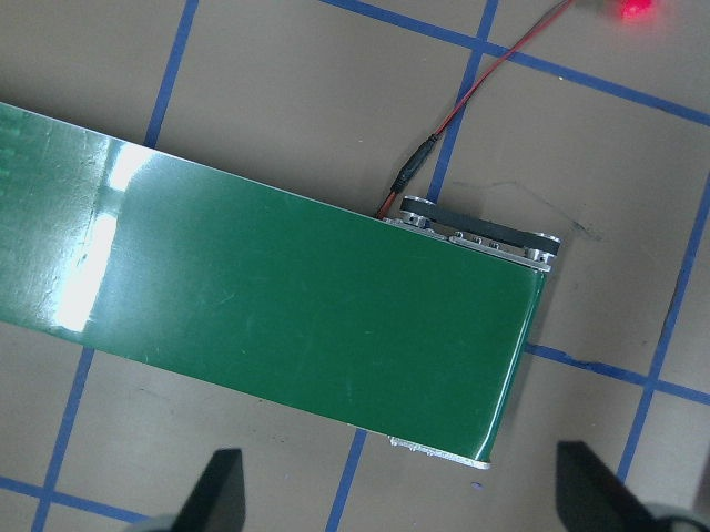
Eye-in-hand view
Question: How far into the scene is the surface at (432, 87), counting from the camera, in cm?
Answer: 44.1 centimetres

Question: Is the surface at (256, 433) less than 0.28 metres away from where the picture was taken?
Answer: no

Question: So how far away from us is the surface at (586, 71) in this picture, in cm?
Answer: 44.7 centimetres

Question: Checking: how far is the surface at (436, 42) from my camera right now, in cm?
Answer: 44.0 centimetres

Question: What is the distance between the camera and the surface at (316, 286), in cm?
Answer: 37.8 centimetres

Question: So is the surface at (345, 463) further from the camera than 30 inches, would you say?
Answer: no

